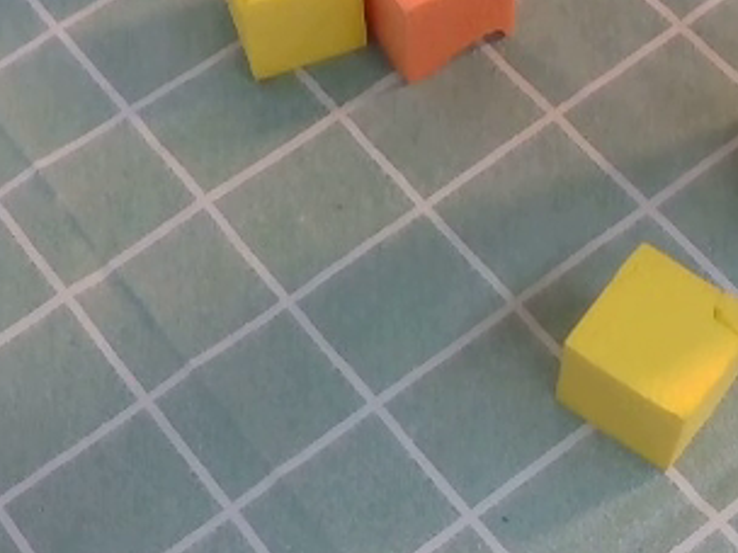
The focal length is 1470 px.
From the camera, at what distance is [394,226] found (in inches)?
16.46

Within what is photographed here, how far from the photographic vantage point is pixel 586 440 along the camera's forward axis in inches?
15.18

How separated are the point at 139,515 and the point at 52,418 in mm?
38

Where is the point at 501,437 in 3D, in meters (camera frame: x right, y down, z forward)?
(0.035, 0.043, 0.387)

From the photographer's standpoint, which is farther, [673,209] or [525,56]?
[525,56]

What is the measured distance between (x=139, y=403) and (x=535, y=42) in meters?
0.160

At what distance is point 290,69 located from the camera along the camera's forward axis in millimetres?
445

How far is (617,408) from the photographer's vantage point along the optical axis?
0.369 m

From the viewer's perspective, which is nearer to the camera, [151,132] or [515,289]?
[515,289]

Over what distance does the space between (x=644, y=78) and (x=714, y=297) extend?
9.7 cm

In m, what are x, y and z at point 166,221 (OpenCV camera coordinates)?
(-0.058, -0.016, 0.423)

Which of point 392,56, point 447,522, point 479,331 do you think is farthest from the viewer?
point 392,56

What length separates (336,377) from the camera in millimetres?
398

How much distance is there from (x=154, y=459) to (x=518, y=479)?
0.316ft

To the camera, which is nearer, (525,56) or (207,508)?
(207,508)

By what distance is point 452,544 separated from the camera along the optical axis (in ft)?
1.228

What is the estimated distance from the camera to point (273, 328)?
1.330 feet

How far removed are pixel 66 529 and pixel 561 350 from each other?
13.9 cm

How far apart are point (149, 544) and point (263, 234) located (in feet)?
0.312

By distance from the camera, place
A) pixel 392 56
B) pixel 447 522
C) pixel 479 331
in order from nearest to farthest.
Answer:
pixel 447 522 → pixel 479 331 → pixel 392 56

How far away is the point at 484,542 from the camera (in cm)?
37.4

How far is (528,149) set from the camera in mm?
427

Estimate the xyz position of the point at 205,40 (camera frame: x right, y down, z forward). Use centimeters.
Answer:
(-5.0, -7.2, 45.3)
